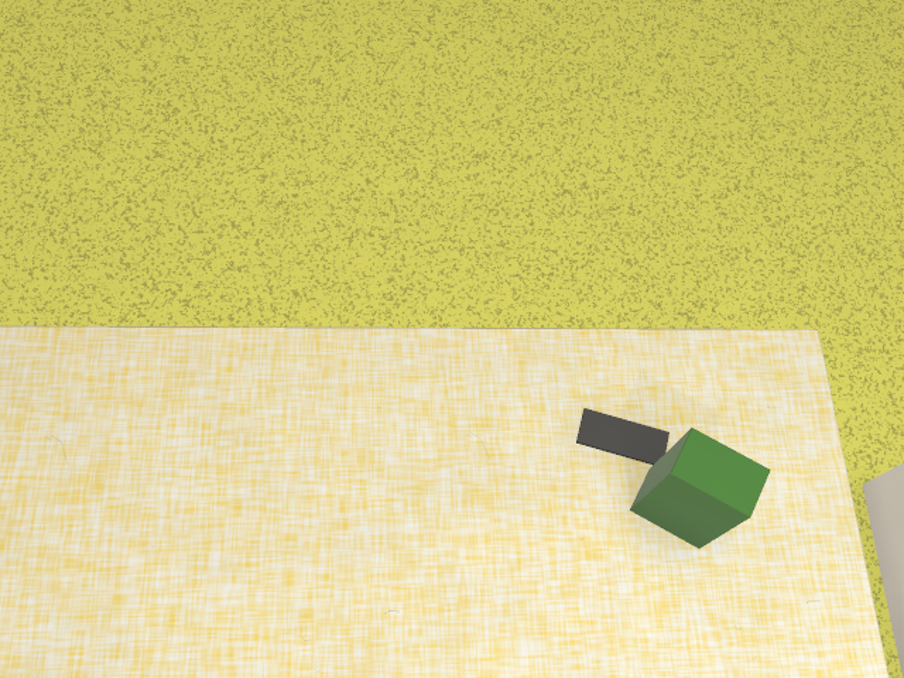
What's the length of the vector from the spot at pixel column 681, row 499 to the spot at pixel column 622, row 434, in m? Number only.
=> 0.11
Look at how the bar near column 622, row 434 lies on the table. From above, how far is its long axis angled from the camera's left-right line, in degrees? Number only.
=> 15
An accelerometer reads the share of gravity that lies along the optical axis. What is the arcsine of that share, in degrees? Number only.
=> 66
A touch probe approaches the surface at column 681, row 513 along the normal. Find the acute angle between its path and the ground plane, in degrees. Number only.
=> 0
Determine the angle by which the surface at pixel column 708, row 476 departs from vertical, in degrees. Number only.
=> 90
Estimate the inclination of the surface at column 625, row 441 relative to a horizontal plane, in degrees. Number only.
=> 0
